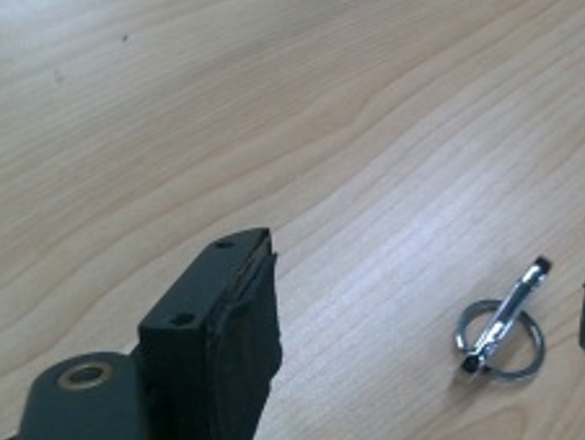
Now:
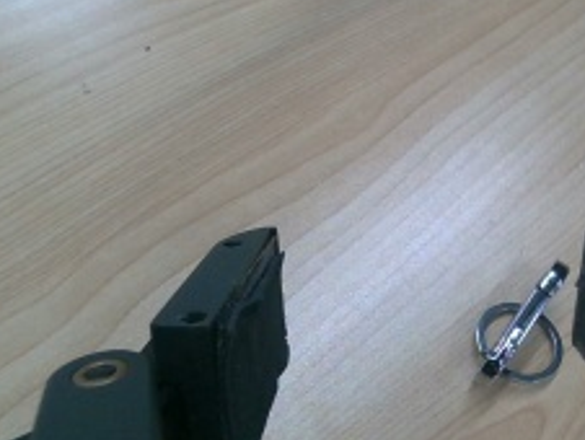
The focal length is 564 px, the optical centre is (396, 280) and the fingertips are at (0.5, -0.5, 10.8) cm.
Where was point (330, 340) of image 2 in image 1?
[304, 335]
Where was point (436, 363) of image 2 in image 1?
[414, 360]
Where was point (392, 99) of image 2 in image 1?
[374, 95]
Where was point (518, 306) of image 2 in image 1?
[500, 303]
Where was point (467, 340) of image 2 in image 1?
[447, 337]
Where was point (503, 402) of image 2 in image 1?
[483, 400]
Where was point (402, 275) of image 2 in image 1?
[381, 270]
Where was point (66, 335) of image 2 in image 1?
[25, 326]
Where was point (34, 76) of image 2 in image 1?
[5, 62]
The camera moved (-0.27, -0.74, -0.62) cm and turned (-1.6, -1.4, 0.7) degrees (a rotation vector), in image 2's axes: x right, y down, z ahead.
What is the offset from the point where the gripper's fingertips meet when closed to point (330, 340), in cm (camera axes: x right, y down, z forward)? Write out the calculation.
In image 1: (304, 335)
Lens distortion: small
Without the rotation = (304, 335) rotated by (1.6, 1.4, -0.7) degrees = (319, 320)
Disparity in y = 320 - 340 = -20 px
Pixels from centre = 320 - 280 = 40 px
Depth = (focal length × move down - pixels from centre × move ahead) / disparity = (564 × (-0.74) - 40 × (-0.62)) / (-20) = (-417.36 - (-24.8)) / (-20) = -392.56 / (-20) = 19.6 cm
Right of the camera = (x - centre x) × depth / focal length = (330 - 396) × 19.6 / 564 = -2.3 cm
Down from the camera = (y - centre y) × depth / focal length = (340 - 280) × 19.6 / 564 = 2.1 cm
From the fingertips = (right, down, depth) - fingertips = (-2.3, 2.1, 19.6) - (0.5, -0.5, 10.8) = (-2.8, 2.6, 8.8) cm
Is that point where the fingertips would close? no
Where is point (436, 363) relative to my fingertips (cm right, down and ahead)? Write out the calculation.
In image 1: (414, 360)
Lens distortion: small
Without the rotation = (414, 360) rotated by (1.6, 1.4, -0.7) degrees = (429, 344)
Disparity in y = 344 - 363 = -19 px
Pixels from centre = 344 - 280 = 64 px
Depth = (focal length × move down - pixels from centre × move ahead) / disparity = (564 × (-0.74) - 64 × (-0.62)) / (-19) = (-417.36 - (-39.68)) / (-19) = -377.68 / (-19) = 19.9 cm
Right of the camera = (x - centre x) × depth / focal length = (436 - 396) × 19.9 / 564 = 1.4 cm
Down from the camera = (y - centre y) × depth / focal length = (363 - 280) × 19.9 / 564 = 2.9 cm
From the fingertips = (right, down, depth) - fingertips = (1.4, 2.9, 19.9) - (0.5, -0.5, 10.8) = (0.9, 3.4, 9.1) cm
Is that point where the fingertips would close? no
